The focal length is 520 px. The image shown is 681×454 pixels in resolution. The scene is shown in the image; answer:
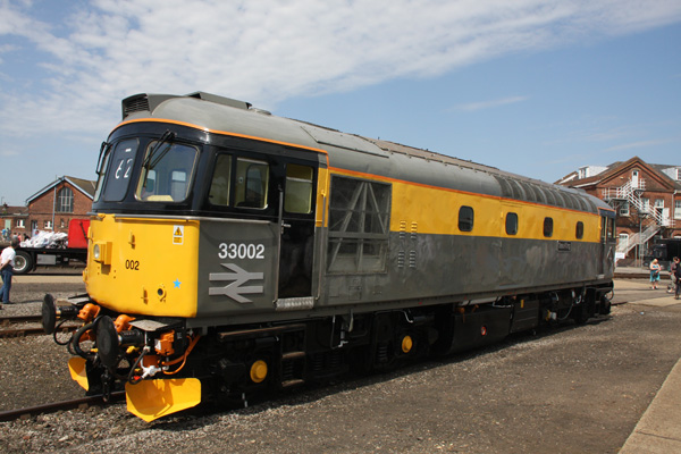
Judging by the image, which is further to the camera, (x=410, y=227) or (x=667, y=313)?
(x=667, y=313)

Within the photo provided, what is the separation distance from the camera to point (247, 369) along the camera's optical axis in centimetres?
638

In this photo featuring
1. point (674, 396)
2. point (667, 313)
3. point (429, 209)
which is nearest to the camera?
point (674, 396)

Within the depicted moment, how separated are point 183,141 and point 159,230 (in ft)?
3.51

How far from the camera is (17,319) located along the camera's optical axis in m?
11.2

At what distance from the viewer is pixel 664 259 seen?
4669cm

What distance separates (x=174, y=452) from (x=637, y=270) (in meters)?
48.9

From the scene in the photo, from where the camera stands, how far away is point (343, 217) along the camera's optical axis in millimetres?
7270

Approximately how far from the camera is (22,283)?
19578 millimetres

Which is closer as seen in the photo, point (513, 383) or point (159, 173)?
point (159, 173)

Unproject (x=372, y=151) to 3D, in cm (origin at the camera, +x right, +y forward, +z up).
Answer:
(49, 797, 115)

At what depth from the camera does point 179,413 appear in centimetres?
632

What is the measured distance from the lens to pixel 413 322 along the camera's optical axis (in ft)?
28.6

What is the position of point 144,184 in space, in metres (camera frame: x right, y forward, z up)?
(-2.27, 6.08, 0.49)

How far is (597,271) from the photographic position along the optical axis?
1510 cm

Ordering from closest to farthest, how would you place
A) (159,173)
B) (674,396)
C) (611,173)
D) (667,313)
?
(159,173) → (674,396) → (667,313) → (611,173)

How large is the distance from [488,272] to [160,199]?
261 inches

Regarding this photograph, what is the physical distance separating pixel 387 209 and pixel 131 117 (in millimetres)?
3784

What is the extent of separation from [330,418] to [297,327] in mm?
1188

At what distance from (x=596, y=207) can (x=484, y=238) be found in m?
6.85

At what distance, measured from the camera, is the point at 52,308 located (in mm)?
6703

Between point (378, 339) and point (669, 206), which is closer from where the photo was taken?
point (378, 339)

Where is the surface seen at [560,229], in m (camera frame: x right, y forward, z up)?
(5.42, 12.94, -0.07)
